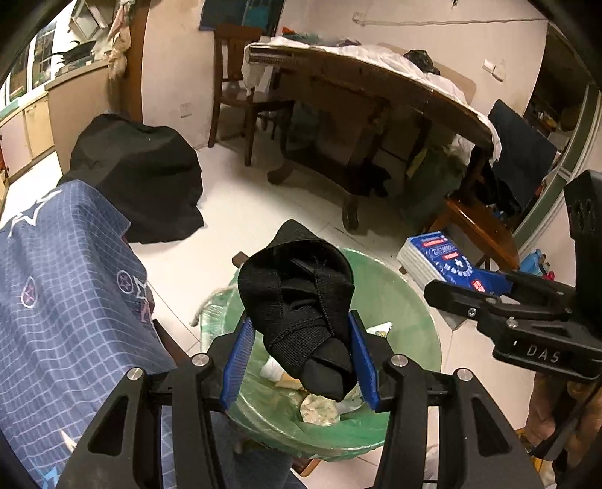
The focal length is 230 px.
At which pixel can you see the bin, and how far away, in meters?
[406,301], 0.273 meters

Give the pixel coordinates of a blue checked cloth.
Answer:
[56, 293]

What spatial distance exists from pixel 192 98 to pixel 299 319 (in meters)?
1.618

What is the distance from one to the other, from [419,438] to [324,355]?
0.180ft

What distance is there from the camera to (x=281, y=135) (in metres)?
1.507

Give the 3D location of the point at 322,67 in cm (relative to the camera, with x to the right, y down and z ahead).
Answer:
(6.2, -52.7, 47.8)

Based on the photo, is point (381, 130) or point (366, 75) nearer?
point (366, 75)

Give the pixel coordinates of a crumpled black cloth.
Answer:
[301, 297]

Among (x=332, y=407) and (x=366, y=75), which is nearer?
(x=332, y=407)

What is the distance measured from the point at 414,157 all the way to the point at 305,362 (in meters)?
1.691

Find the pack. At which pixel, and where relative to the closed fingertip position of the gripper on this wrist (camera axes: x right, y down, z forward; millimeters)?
[440,263], offset (97, -31, 8)

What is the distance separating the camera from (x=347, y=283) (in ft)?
0.355

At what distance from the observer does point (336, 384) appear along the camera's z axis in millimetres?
86

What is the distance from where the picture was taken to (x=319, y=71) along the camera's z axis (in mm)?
490

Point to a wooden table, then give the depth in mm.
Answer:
(376, 79), 425 mm

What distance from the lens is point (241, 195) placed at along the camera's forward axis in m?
1.133

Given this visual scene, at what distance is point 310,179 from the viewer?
1.345m

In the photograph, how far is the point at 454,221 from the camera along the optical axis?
27.81 inches

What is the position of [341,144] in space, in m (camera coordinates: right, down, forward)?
(0.203, -0.560, 1.035)

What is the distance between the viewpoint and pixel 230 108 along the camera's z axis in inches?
54.79

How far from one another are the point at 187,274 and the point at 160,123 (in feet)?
3.354
